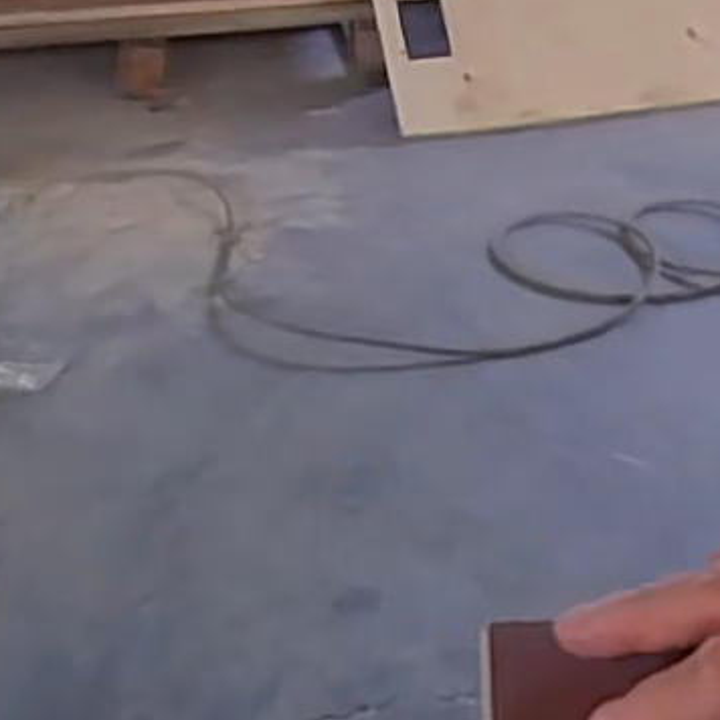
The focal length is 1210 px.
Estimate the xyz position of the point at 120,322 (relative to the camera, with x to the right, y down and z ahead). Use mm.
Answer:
(-315, -51, 1601)

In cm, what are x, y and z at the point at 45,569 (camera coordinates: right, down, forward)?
(-29.7, 19.5, 118.4)

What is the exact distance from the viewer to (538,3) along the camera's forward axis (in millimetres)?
2319

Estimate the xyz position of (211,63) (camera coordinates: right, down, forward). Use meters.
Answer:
(-0.296, -0.588, 2.354)

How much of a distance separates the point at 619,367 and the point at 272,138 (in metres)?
0.931

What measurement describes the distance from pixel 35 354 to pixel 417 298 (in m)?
0.502

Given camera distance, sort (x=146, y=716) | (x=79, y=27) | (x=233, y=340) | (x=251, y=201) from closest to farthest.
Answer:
(x=146, y=716) < (x=233, y=340) < (x=251, y=201) < (x=79, y=27)

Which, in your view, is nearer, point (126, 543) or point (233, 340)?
point (126, 543)

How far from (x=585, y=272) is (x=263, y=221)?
1.643 ft

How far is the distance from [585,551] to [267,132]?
1222 millimetres

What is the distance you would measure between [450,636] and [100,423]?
1.668 ft

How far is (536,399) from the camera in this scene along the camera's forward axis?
1.431 metres

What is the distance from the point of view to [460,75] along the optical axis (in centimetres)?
217.7

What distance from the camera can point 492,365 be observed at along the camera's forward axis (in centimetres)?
149.3

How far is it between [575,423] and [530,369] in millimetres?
128

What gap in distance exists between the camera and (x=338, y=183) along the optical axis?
1.960 metres

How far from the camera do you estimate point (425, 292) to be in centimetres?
165.4

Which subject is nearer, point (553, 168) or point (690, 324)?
point (690, 324)

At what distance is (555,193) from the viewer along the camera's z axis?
1.884m

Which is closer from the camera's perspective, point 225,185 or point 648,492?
point 648,492

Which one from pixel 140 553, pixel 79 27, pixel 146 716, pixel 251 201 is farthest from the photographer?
pixel 79 27

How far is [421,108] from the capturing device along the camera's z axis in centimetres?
214.9

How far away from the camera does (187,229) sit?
1.833 meters
